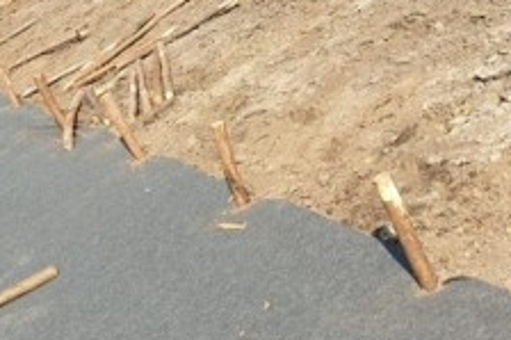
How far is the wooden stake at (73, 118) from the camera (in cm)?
661.7
